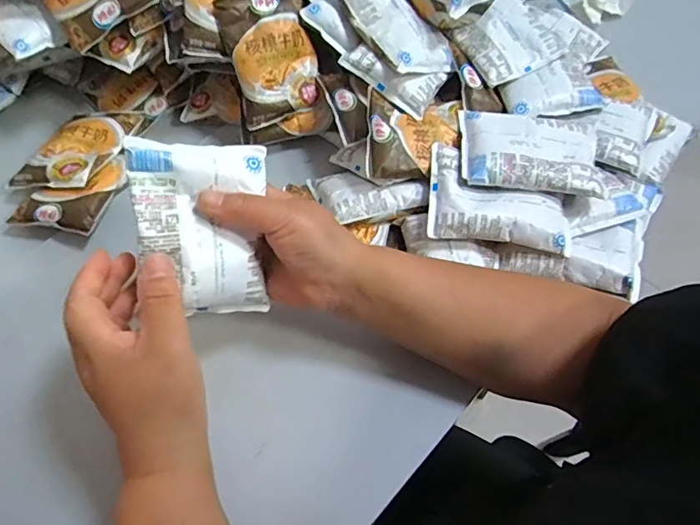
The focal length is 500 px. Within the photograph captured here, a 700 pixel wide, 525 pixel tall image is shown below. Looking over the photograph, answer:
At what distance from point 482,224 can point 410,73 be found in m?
0.169

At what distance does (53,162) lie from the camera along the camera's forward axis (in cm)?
50.4

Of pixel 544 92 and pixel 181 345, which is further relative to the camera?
pixel 544 92

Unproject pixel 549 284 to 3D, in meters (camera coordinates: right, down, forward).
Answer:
(0.157, 0.017, 0.392)

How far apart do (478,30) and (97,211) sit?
0.427 meters

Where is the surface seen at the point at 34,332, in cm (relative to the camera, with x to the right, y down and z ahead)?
(-27.7, 6.1, 43.6)

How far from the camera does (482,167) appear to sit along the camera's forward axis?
0.440 m

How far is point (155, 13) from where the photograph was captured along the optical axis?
506 mm

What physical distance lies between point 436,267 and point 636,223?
8.45 inches

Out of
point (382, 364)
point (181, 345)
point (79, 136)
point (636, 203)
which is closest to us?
point (181, 345)

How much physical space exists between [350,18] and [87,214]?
0.323 m

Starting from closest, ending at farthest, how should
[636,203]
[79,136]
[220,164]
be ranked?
[220,164], [636,203], [79,136]

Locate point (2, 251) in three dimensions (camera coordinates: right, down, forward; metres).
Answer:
(-0.342, -0.011, 0.489)

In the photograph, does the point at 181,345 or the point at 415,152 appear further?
the point at 415,152

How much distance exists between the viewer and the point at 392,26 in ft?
1.594

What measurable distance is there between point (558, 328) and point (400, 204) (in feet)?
0.582

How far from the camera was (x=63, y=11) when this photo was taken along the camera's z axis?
1.609ft

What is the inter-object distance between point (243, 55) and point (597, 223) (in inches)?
14.78

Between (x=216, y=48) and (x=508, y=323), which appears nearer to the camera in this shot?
(x=508, y=323)

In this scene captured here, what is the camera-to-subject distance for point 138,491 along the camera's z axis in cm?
27.8

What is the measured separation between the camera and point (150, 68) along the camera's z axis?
0.585 meters

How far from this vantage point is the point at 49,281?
469mm

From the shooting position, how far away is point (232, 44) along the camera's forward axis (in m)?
0.494
